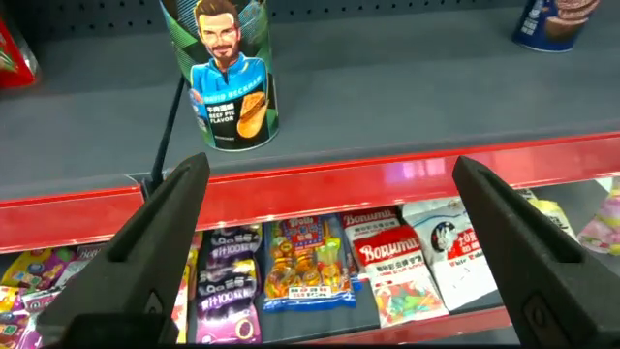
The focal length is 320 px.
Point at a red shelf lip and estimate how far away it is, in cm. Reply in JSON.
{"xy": [257, 197], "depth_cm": 24.0}
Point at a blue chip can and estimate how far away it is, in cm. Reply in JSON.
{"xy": [554, 18], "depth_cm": 34.7}
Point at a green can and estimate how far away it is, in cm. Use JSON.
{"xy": [218, 28], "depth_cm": 18.7}
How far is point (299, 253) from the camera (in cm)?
60.8
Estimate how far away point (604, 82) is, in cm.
31.5
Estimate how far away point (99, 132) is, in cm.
27.6
